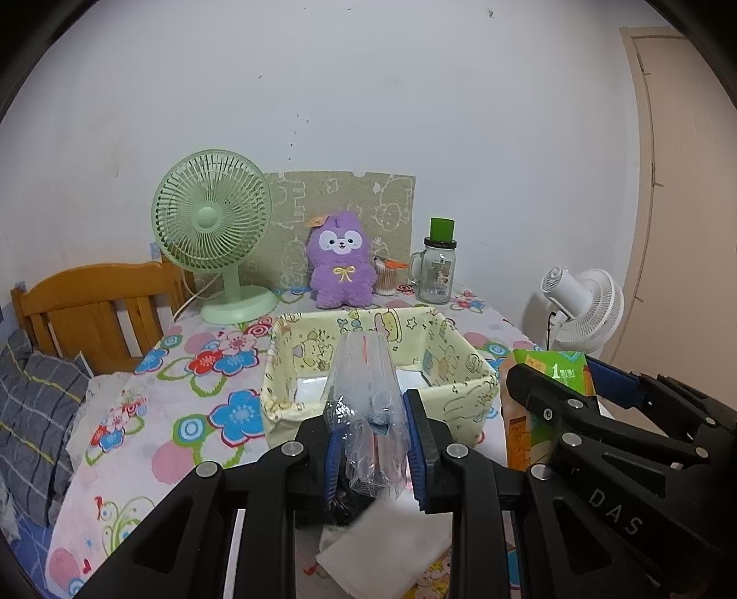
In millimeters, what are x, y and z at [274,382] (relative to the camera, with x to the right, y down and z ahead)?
(-80, 50, 222)

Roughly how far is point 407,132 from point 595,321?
71.0 cm

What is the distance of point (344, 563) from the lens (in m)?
0.133

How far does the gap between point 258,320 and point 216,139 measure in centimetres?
44.5

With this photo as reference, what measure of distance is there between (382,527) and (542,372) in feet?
0.459

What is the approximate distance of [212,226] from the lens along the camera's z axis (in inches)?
14.95

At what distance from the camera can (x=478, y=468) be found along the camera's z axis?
68mm

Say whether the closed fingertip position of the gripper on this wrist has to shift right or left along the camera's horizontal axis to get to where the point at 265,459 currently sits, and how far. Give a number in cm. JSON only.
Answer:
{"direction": "left", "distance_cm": 3.0}

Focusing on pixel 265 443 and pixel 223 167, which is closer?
pixel 265 443

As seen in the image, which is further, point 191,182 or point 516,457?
point 191,182

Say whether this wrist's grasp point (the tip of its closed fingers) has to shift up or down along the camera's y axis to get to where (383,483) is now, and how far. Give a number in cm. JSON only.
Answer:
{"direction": "down", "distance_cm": 2.1}

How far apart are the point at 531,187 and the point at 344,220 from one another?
577 mm

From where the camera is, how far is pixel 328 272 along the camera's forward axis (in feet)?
1.837

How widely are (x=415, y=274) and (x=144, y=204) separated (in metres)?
0.710

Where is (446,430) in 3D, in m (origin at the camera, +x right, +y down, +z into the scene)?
(0.026, 0.038, 0.091)

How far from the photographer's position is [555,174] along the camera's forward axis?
677mm

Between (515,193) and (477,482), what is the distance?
847 mm

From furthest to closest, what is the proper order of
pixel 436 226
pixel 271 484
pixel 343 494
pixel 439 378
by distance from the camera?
1. pixel 436 226
2. pixel 439 378
3. pixel 343 494
4. pixel 271 484

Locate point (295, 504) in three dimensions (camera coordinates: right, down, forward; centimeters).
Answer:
(-2.1, 5.1, 6.5)

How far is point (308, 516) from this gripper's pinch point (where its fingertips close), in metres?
0.120

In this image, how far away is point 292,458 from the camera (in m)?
0.073

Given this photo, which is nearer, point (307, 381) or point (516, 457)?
point (516, 457)

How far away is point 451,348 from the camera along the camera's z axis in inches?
11.63

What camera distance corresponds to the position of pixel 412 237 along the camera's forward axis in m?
0.694

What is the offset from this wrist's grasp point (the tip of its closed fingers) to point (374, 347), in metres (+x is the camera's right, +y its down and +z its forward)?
(0.002, -0.022, 0.017)

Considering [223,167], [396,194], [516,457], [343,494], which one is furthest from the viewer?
[396,194]

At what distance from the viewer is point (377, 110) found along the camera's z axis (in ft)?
1.746
